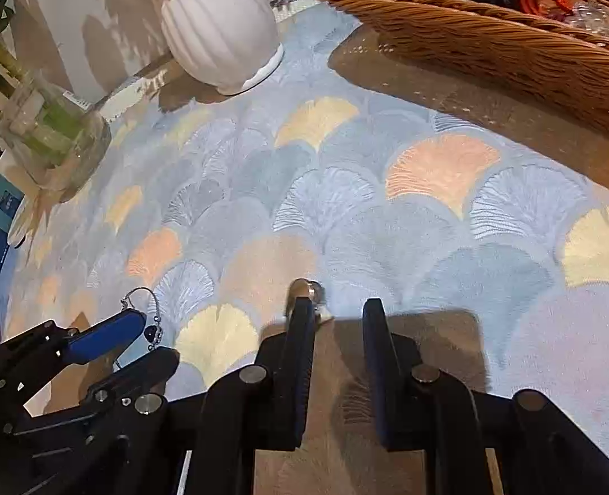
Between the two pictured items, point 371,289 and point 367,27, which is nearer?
point 371,289

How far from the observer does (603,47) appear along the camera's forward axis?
2.89 inches

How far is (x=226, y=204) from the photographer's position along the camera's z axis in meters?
0.22

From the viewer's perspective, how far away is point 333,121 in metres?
0.21

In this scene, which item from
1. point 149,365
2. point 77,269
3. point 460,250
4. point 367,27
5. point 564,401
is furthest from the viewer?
point 77,269

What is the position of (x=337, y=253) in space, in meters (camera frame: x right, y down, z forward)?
(0.016, 0.003, 0.163)

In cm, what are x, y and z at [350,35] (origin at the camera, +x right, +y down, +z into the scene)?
(3.5, -17.6, 24.9)

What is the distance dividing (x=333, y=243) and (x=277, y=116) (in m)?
0.12

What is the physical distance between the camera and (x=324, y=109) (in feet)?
0.71

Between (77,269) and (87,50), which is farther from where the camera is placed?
(87,50)

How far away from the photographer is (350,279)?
0.15 m

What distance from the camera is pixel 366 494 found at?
10.7cm

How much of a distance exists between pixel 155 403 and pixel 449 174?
5.95 inches

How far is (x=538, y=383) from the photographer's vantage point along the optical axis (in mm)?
97

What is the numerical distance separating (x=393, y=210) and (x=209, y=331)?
0.374 feet

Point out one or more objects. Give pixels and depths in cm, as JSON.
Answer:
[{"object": "wicker basket", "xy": [536, 53], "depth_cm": 10.2}]

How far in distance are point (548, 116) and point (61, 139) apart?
490mm

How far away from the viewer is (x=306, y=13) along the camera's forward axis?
284 millimetres
